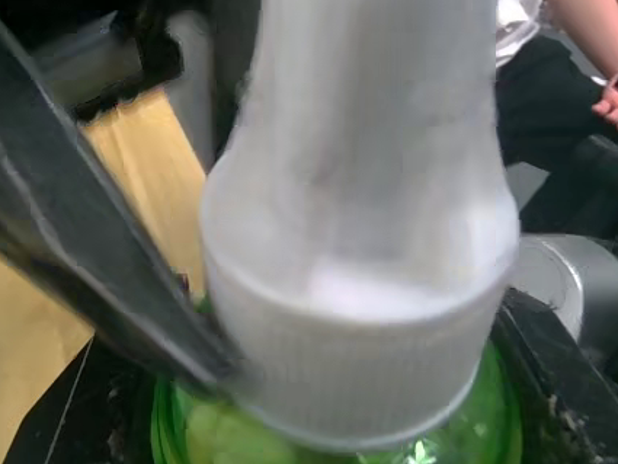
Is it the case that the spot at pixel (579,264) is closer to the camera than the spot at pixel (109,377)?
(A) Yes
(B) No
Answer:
B
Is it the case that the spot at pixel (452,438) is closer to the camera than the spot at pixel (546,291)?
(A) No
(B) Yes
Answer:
B
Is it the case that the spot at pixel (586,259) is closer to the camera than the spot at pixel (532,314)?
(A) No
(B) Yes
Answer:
A
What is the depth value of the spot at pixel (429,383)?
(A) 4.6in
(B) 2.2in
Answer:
B
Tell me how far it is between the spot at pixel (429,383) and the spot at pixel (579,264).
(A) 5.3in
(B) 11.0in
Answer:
B
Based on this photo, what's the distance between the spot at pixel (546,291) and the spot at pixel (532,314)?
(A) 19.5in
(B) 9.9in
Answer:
B
